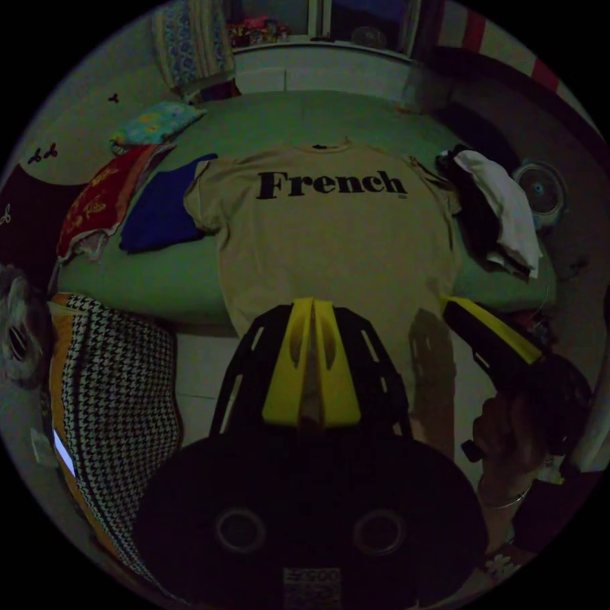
distance camera to point (306, 204): 46 cm
point (212, 289)–point (306, 204) distance: 32 cm
depth of point (212, 289): 43 cm
viewer distance to point (367, 240): 42 cm
less depth (point (335, 150) vs point (356, 297)): point (356, 297)
point-to-point distance point (194, 292)–point (397, 220): 55 cm
point (367, 240)–point (356, 297) distance: 15 cm
camera depth of point (194, 292): 43 cm
